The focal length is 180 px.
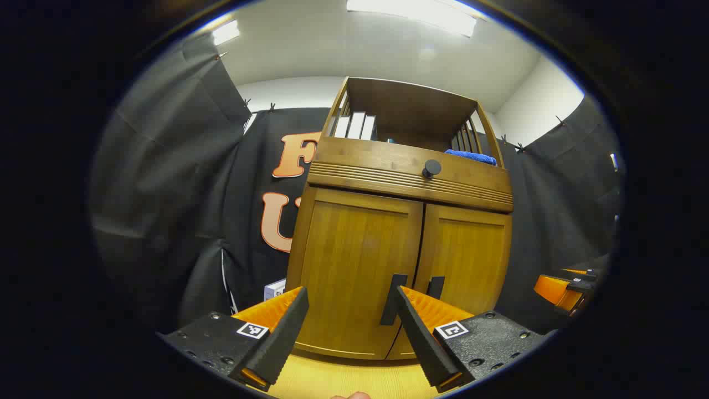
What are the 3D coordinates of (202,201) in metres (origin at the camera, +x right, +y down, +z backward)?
(-0.742, -0.001, -0.651)

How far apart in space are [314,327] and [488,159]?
71.5 centimetres

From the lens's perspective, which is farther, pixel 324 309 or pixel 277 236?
pixel 277 236

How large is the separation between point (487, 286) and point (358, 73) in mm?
2382

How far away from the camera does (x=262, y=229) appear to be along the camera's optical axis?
819 millimetres

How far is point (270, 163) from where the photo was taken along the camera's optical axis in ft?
2.97

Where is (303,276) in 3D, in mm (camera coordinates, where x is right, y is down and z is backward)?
(-111, 193, -362)

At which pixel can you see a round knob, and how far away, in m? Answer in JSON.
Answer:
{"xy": [432, 167], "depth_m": 0.362}

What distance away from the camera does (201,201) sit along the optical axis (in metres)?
0.64

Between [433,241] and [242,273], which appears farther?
[242,273]

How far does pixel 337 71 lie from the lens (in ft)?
5.23

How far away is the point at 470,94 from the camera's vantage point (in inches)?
54.39

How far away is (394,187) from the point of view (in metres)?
0.40

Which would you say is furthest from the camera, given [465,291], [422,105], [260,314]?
[422,105]

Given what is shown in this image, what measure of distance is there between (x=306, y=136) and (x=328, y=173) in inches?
26.03

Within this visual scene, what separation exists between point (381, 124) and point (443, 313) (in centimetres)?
96.5

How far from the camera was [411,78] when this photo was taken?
1.48m

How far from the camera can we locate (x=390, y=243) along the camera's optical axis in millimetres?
371
